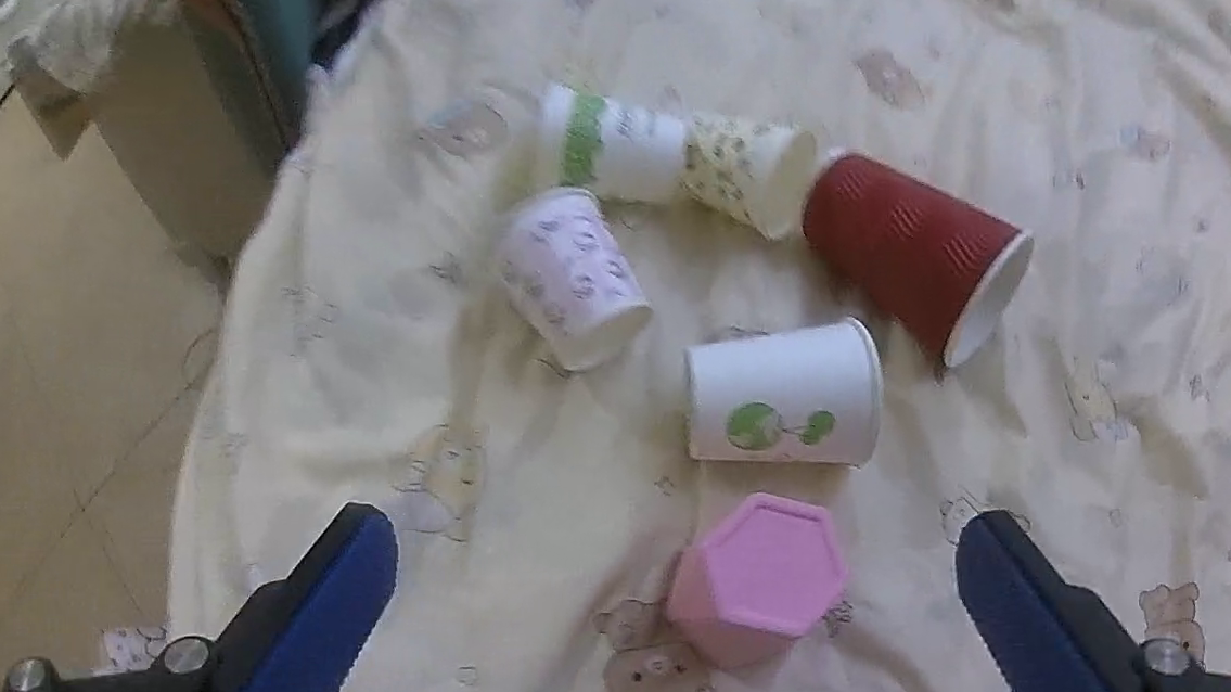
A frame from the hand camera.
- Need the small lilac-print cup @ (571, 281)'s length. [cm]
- roughly 8.9 cm
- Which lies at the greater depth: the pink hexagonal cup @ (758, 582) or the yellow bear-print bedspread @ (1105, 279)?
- the yellow bear-print bedspread
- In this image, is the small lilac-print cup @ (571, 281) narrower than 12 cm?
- yep
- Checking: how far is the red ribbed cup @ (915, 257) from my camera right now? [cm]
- roughly 32.8 cm
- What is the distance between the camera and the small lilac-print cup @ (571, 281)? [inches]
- roughly 12.2 in
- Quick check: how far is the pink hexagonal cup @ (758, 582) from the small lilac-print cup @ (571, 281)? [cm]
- roughly 16.4 cm
